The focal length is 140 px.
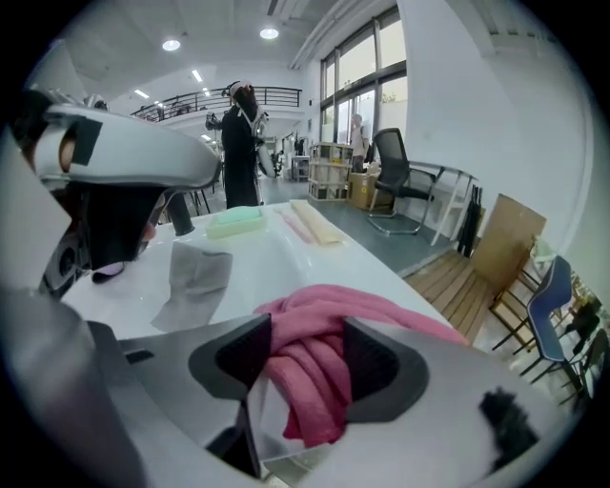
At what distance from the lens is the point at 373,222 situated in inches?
58.46

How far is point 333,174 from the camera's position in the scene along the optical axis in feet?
6.728

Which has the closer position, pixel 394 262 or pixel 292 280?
pixel 292 280

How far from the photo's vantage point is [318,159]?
6.185ft

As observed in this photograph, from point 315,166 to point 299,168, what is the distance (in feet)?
6.984

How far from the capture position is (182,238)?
0.231 metres

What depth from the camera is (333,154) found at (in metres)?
1.876

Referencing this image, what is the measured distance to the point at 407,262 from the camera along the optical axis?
3.074ft

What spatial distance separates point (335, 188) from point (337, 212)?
0.609 metres

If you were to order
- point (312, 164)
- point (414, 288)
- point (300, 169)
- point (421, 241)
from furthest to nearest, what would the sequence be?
point (300, 169)
point (312, 164)
point (421, 241)
point (414, 288)

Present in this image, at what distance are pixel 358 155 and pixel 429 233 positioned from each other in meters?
1.934

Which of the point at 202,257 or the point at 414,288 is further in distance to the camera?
the point at 414,288

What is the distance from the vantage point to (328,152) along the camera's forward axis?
72.29 inches

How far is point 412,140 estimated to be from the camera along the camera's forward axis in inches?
59.31

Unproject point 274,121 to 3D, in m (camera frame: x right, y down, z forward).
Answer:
(-1.241, -4.486, 4.132)

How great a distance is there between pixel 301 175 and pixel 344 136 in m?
1.613

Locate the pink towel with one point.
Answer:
[315,372]

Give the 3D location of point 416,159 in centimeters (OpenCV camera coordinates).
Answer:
(152.0, -122.4, 156.5)
